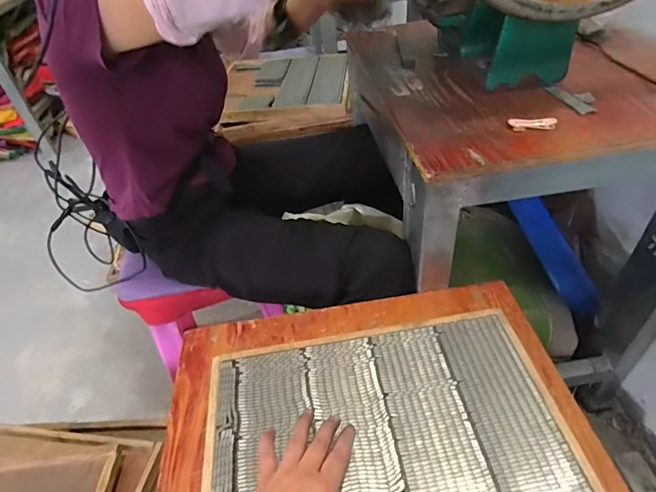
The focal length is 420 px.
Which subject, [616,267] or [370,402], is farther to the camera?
[616,267]

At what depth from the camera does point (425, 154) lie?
0.527 meters

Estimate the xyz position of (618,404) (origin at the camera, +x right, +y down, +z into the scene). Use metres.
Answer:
(0.695, 0.381, 0.997)

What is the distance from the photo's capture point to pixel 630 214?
840 mm

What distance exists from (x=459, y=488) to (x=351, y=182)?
2.100 feet

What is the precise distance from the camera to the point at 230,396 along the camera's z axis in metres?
0.521

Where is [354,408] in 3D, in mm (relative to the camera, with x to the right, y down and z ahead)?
(31, 193, 493)

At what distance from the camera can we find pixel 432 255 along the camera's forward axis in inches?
23.57

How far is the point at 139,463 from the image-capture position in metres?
0.707

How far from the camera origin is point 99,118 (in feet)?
1.879

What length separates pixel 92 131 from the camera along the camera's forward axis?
0.598m

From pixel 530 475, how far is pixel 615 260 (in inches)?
24.21

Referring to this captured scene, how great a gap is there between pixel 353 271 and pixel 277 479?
1.052 ft

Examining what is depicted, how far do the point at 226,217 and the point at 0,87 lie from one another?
6.922ft

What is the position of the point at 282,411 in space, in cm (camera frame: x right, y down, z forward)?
(-5.4, 19.9, 49.7)

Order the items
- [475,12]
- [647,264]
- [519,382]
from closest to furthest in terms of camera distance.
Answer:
[519,382], [475,12], [647,264]

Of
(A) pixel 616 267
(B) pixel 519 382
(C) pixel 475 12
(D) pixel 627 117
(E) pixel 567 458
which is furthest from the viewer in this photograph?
(A) pixel 616 267

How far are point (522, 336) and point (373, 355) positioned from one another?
0.207 m

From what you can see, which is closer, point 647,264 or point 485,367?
point 485,367

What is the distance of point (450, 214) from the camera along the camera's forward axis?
0.548 m

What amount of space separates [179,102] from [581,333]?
95.8 centimetres

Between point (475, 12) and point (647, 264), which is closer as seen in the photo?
point (475, 12)

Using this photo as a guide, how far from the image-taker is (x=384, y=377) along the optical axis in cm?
51.9
